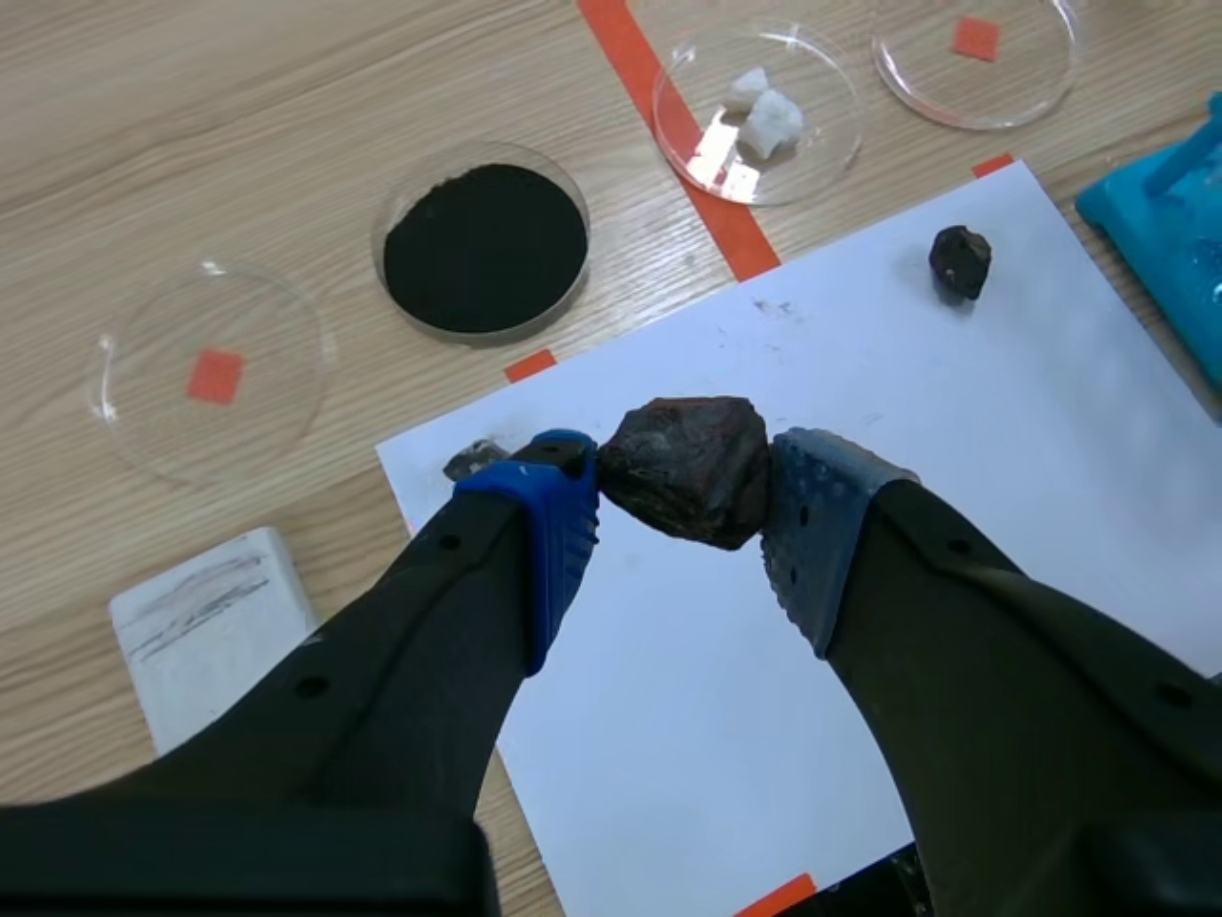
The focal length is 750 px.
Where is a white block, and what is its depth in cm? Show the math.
Pixel: (209, 608)
Edges: (130, 679), (303, 595)
Span in the image = √((303 − 130)² + (679 − 595)²) = 192 px
Physical span ≈ 6.5 cm
Distance = focal length × physical span / span in the image = 750 × 6.5 / 192 = 25.4 cm
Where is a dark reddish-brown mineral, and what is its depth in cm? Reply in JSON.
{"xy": [686, 467], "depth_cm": 13.0}
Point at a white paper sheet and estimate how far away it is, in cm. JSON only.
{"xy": [762, 631], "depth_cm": 26.7}
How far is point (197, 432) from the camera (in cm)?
29.0
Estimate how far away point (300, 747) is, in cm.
6.7
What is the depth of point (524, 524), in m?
0.112
